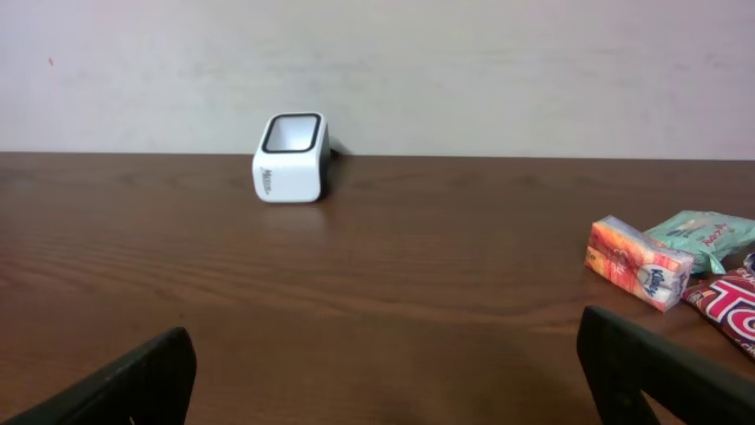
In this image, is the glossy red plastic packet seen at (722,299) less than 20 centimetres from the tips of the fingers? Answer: no
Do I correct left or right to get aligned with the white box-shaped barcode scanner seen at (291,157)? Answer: left
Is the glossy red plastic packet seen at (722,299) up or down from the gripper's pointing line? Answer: down
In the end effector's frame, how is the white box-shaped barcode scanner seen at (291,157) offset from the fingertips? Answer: 10.2 centimetres to the left, 6.2 centimetres down, 37.5 centimetres forward
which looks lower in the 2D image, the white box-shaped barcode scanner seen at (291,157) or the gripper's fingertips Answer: the gripper's fingertips
